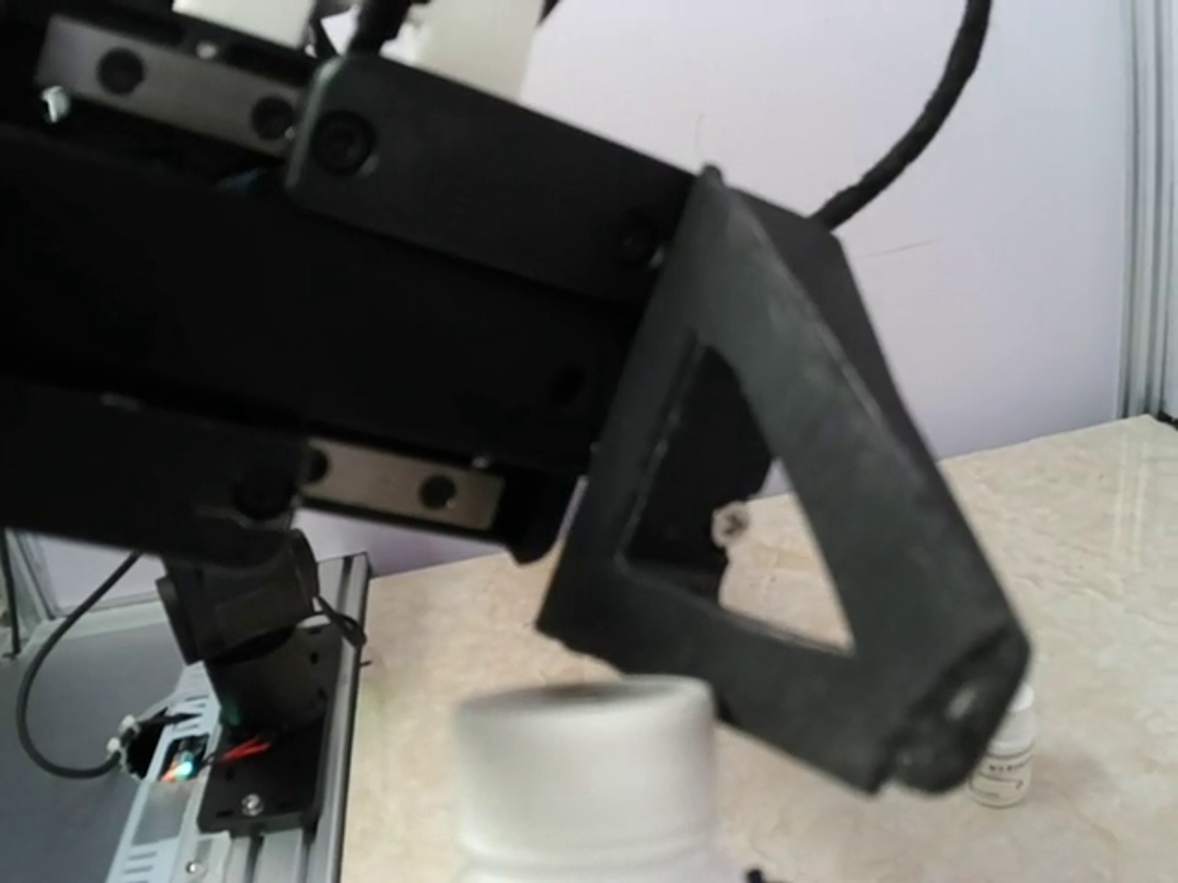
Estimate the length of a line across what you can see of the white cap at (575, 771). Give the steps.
Physical span ≈ 2.3 cm
Edge pixels: (459, 777), (713, 764)
Apparent span = √((713 − 459)² + (777 − 764)²) = 254 px
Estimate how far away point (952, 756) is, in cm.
6.6
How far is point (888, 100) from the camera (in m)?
0.703
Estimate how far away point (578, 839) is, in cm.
7.4
